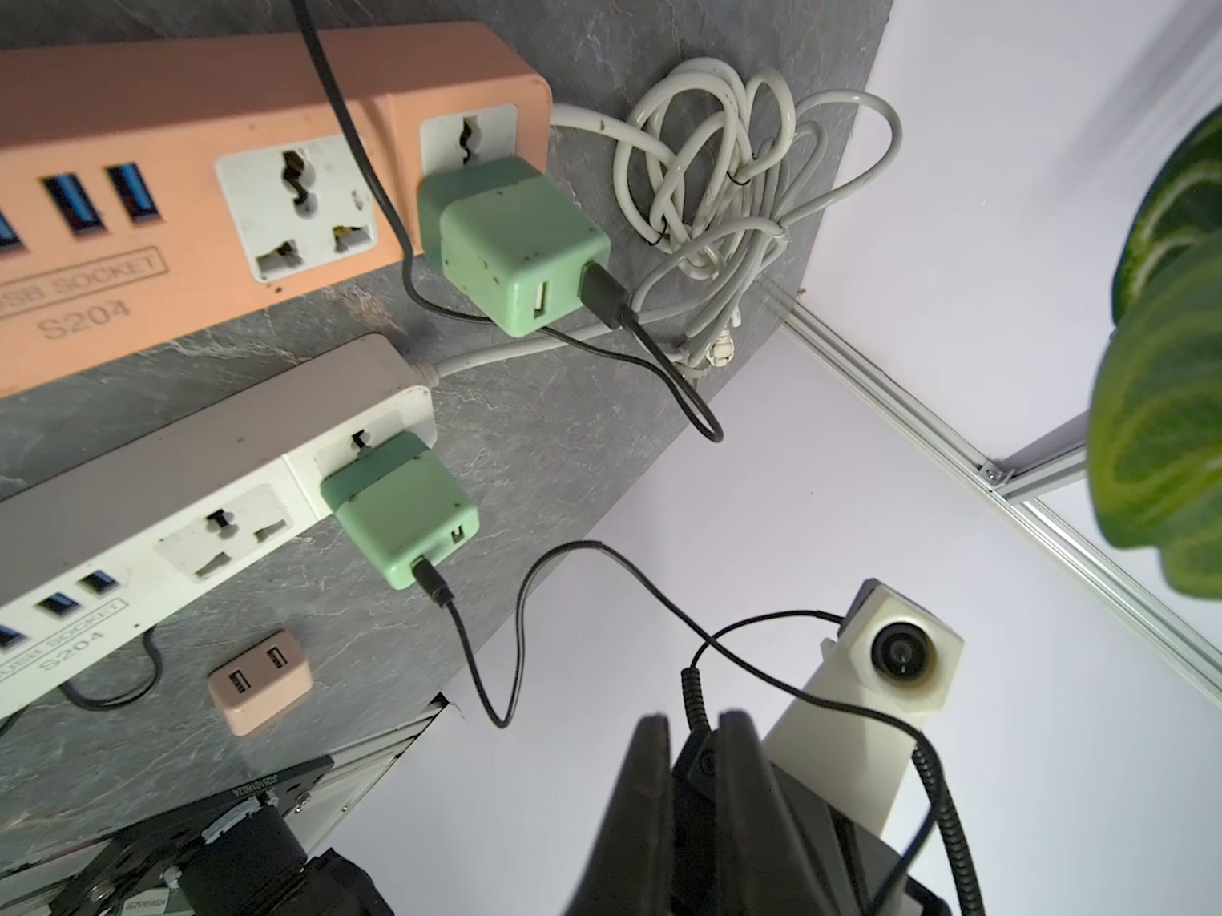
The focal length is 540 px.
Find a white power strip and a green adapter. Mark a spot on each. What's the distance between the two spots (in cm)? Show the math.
White power strip: at (59, 571), depth ~ 15.3 cm
Green adapter: at (508, 237), depth ~ 15.5 cm
Gap in the image plane ~ 15.6 cm
Depth gap = 15.5 - 15.3 = 0.2 cm
Straight-line distance = sqrt(gap in the image plane**2 + depth gap**2) = sqrt(15.6**2 + 0.2**2) = 15.6 cm
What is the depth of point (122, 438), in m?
0.172
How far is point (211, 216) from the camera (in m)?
0.124
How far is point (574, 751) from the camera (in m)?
0.701
